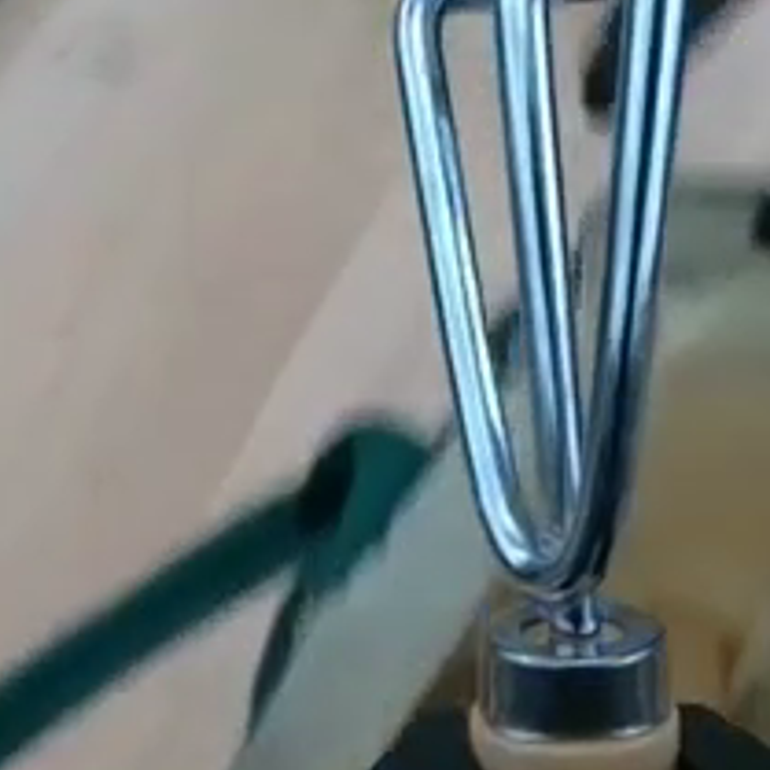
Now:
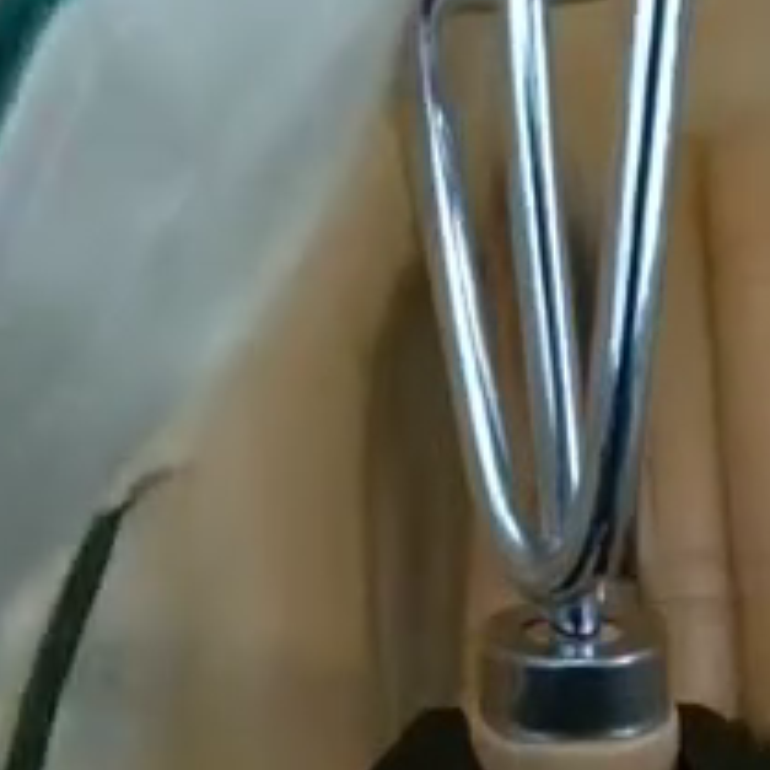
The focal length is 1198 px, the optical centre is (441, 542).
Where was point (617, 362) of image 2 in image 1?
moved
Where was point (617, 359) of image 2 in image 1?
moved
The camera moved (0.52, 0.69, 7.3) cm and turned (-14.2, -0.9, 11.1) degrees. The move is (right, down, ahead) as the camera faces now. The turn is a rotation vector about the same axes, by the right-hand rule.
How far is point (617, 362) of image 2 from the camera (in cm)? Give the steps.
Same point in image 1: it moved, so can't triangulate
Estimated depth ≈ 9.3 cm
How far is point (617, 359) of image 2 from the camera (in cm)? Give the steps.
Same point in image 1: it moved, so can't triangulate
Estimated depth ≈ 9.3 cm
